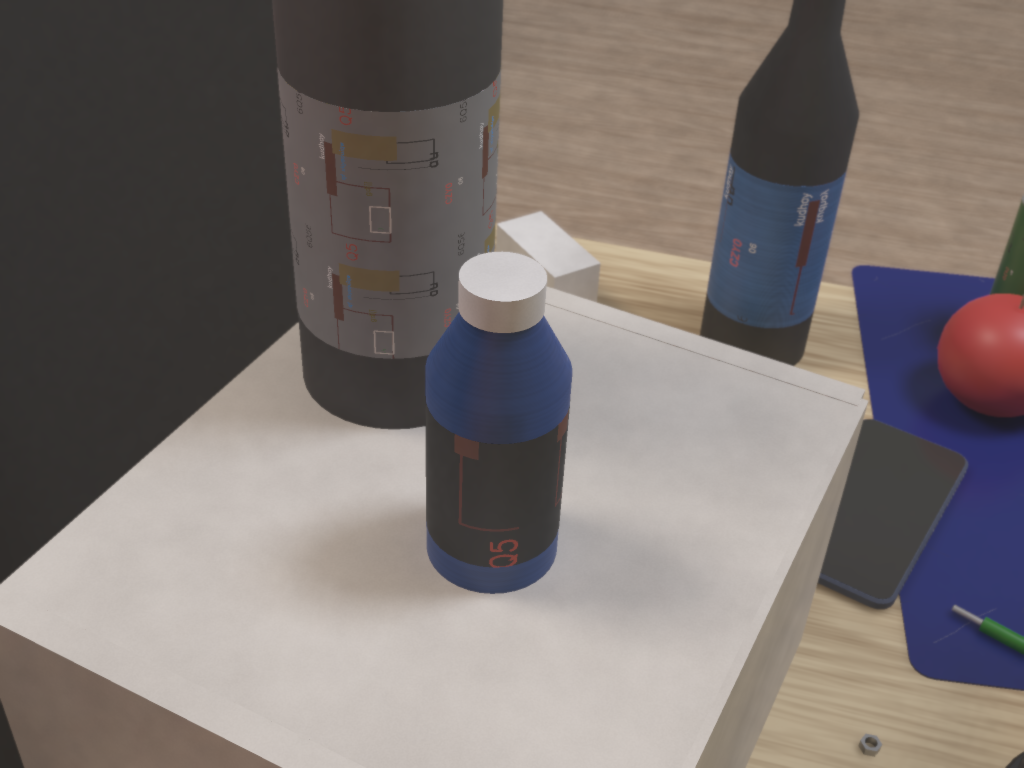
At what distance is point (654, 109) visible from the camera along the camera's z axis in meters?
2.981

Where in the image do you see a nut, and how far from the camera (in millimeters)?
(868, 749), 640 millimeters

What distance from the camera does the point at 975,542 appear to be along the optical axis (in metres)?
0.763

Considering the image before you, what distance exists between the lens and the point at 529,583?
0.493 meters

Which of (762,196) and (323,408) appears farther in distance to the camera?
(762,196)

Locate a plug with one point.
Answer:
(994, 630)

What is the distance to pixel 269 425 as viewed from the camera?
1.842 ft

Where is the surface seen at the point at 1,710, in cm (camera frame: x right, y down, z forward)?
(-30.3, 19.4, 75.0)

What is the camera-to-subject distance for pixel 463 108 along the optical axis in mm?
477

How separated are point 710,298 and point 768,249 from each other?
0.071 m

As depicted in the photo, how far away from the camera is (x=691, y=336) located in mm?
625

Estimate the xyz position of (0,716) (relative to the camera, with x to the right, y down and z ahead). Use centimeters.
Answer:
(-30.4, 19.8, 75.0)

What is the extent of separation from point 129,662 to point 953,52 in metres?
3.273

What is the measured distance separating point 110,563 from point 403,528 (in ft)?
0.378

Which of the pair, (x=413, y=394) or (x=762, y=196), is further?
(x=762, y=196)

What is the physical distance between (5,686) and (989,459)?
1.998ft

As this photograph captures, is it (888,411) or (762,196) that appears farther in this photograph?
(888,411)

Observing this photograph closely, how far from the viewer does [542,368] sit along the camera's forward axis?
0.435 metres

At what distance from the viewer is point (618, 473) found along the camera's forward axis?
54.6 cm
